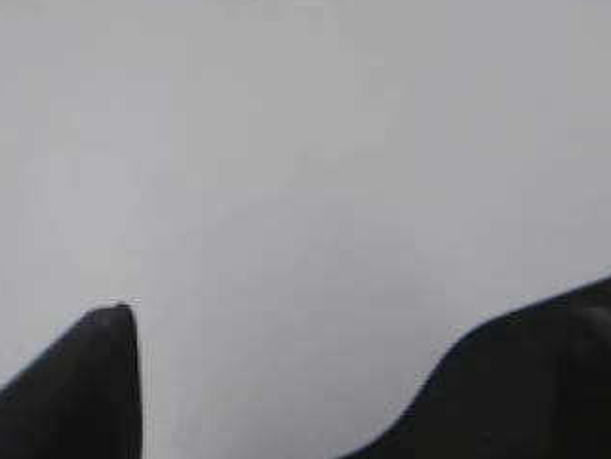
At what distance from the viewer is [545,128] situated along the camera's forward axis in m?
0.341

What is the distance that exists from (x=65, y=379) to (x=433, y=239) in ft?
0.784

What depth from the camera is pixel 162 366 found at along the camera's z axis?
312 millimetres

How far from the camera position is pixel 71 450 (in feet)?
0.317

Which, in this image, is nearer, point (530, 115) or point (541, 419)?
point (530, 115)

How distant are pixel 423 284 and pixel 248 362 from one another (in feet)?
0.211

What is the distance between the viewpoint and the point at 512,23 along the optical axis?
35.3 cm

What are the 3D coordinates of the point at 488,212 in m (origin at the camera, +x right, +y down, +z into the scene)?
(0.065, -0.006, 0.331)

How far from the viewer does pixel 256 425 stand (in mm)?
308

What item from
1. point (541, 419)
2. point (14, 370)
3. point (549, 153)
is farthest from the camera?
point (541, 419)

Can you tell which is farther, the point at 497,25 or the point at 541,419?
the point at 541,419

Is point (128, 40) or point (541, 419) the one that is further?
point (541, 419)

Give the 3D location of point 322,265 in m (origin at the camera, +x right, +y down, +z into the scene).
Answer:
(0.006, 0.012, 0.323)

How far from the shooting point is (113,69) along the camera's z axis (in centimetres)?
34.1

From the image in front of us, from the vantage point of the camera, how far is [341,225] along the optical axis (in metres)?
0.328

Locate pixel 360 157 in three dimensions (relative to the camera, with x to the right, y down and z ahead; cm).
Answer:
(2.0, -2.6, 33.5)

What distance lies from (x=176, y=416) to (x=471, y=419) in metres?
0.789

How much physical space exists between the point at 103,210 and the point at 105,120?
33mm

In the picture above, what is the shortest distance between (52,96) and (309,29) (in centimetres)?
9.7

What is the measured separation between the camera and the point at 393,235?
0.327 m

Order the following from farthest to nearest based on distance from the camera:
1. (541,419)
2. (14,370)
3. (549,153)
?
(541,419), (549,153), (14,370)

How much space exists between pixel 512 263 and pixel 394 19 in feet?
0.335

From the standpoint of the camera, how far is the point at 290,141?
1.101 ft
